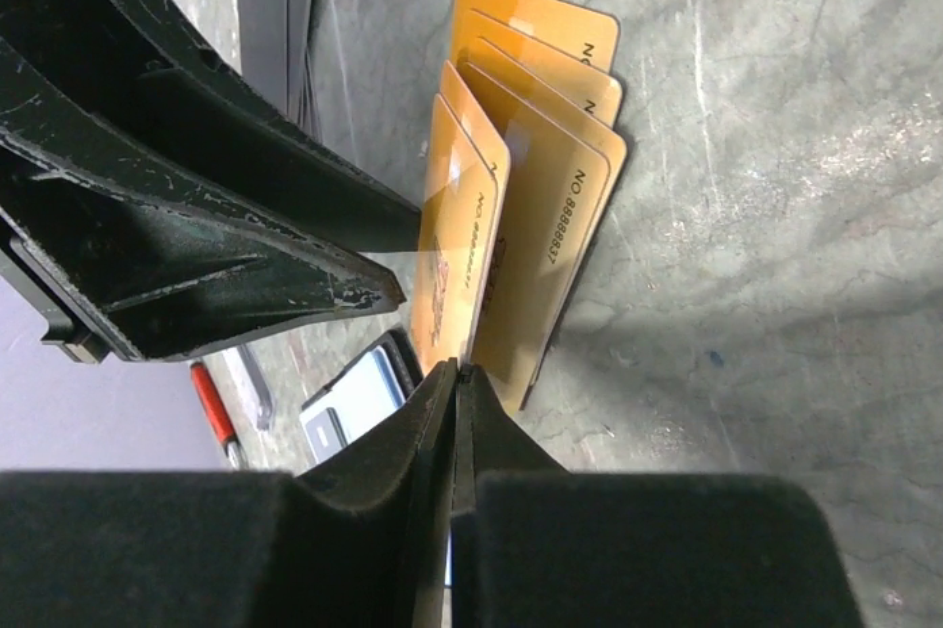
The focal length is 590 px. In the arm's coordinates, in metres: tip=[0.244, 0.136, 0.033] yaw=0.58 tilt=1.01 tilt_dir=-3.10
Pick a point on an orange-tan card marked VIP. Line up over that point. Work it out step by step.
Orange-tan card marked VIP: pixel (591, 87)
Where the gripper would land: (521, 351)
Error right in the picture ≈ 0.017 m
Error up in the picture ≈ 0.069 m
Picture right, in the arm's axes = (cos(yaw), sin(yaw)) = (cos(0.58), sin(0.58)) = (0.836, 0.548)
Picture up, in the arm's axes = (-sin(yaw), cos(yaw)) = (-0.548, 0.836)
Move = error right × picture right + error up × picture up = 0.017 × (0.836, 0.548) + 0.069 × (-0.548, 0.836) = (-0.024, 0.067) m
Goal = tip + move = (0.244, 0.136) + (-0.024, 0.067) = (0.220, 0.203) m
Length of the move = √((-0.024)² + 0.067²) = 0.071 m
Lined up before the move (within 0.02 m)? 0.071 ≥ 0.02, so no
